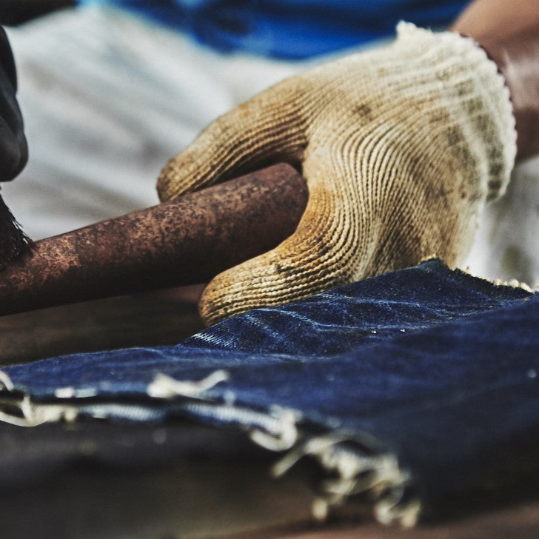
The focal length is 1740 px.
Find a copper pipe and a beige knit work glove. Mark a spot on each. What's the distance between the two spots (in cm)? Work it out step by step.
Copper pipe: pixel (4, 291), depth ≈ 67.8 cm
Beige knit work glove: pixel (363, 164), depth ≈ 71.2 cm
Offset in the image plane ≈ 15.3 cm
Depth offset = 71.2 - 67.8 = 3.4 cm
Straight-line distance = sqrt(offset in the image plane^2 + depth offset^2) = sqrt(15.3^2 + 3.4^2) = 15.7 cm
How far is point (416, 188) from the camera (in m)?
0.721
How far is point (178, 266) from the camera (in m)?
0.702
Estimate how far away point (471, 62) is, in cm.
76.7
